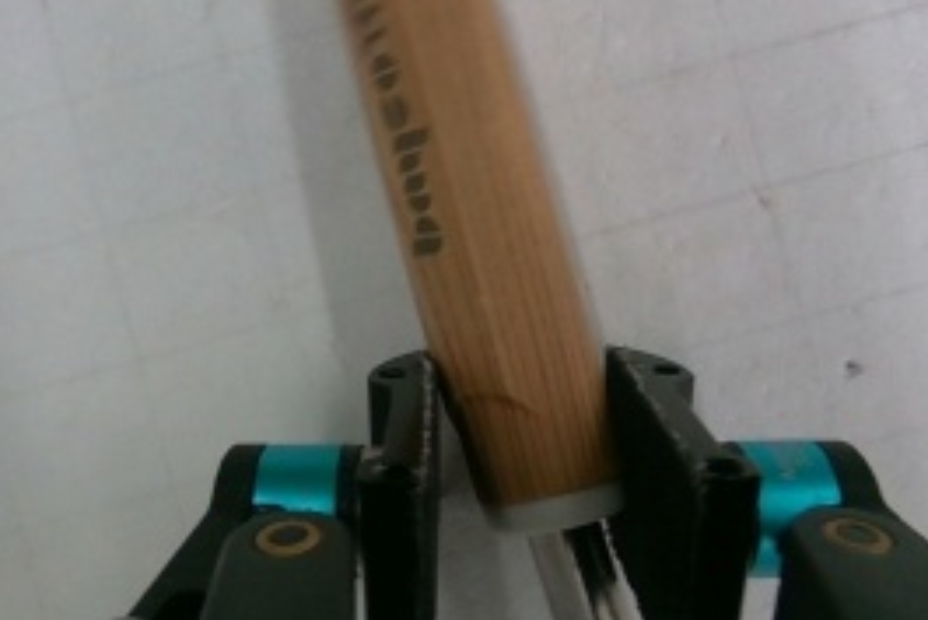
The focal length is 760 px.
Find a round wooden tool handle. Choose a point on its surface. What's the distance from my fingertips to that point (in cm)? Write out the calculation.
Where the fingertips would meet: pixel (504, 429), depth ≈ 11.2 cm
Round wooden tool handle: pixel (499, 292), depth ≈ 8.4 cm
Ahead = object depth - fingertip depth = 8.4 - 11.2 = -2.8 cm
Right of the fingertips ≈ -0.3 cm
Down from the fingertips ≈ -1.7 cm
Straight-line distance = √(ahead² + right² + down²) = √((-2.8)² + (-0.3)² + (-1.7)²) = 3.3 cm
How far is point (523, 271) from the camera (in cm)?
8.4
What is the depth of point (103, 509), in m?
0.109
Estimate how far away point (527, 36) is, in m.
0.106
